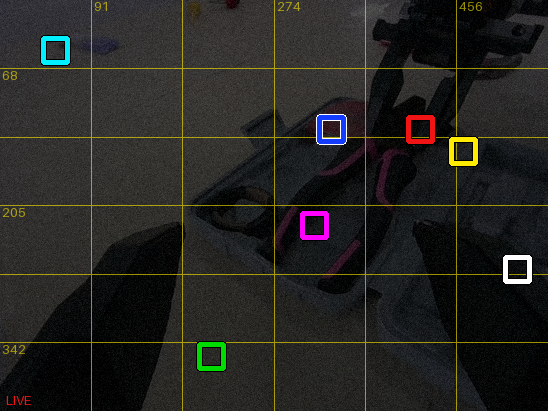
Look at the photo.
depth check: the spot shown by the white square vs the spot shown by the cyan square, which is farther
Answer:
In terms of distance to the camera, between the spot shown by the white square and the spot shown by the cyan square the larger belongs to the spot shown by the cyan square.
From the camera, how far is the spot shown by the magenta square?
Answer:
Measured from the camera, the spot shown by the magenta square is 8.4 inches away.
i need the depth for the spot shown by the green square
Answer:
In this image, the depth of the spot shown by the green square is roughly 6.3 inches.
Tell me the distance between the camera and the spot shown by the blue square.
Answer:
The depth of the spot shown by the blue square is 11.2 inches.
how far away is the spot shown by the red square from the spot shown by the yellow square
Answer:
Straight-line distance, the spot shown by the yellow square to the spot shown by the red square: 2.2 inches.
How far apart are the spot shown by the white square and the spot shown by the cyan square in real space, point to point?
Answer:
The 3D distance between the spot shown by the white square and the spot shown by the cyan square comes to 24.9 inches.
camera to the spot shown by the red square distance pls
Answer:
The range from the camera to the spot shown by the red square is 8.8 inches.
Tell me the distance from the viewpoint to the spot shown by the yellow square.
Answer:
The spot shown by the yellow square sits 10.1 inches from the camera.
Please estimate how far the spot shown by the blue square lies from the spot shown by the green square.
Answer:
The spot shown by the blue square and the spot shown by the green square are 7.7 inches apart.
